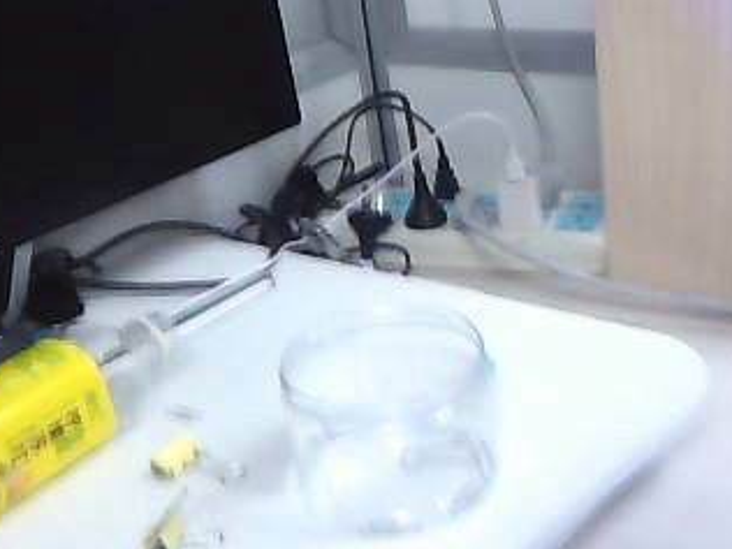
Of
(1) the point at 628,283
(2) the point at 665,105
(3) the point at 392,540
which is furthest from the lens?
(1) the point at 628,283

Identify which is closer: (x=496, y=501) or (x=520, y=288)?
(x=496, y=501)

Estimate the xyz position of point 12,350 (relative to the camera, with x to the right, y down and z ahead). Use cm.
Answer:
(-20.4, 4.4, 61.8)

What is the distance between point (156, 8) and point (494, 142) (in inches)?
13.86

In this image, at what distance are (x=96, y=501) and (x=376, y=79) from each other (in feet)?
1.916

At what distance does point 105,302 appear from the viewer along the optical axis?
0.758m

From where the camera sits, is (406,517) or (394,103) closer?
(406,517)

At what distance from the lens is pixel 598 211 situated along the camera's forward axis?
0.846 m

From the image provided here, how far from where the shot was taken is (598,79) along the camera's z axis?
28.64 inches

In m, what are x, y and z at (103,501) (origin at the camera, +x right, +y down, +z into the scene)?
(-0.132, 0.114, 0.539)

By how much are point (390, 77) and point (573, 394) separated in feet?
1.722

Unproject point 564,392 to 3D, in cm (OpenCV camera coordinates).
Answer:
(10.7, 6.3, 56.7)

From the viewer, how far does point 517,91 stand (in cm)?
92.7

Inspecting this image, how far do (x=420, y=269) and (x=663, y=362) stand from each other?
297 mm

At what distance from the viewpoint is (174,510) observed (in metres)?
0.519

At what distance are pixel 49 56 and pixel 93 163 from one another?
0.075m

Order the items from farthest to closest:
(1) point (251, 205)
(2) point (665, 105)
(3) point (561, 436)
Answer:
(1) point (251, 205) > (2) point (665, 105) > (3) point (561, 436)

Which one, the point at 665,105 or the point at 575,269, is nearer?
the point at 665,105

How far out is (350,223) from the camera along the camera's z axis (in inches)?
34.31

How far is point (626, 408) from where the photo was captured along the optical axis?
544mm

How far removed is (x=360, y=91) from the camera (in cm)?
101.5

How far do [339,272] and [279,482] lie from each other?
0.244m

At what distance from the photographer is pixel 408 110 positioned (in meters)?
0.934
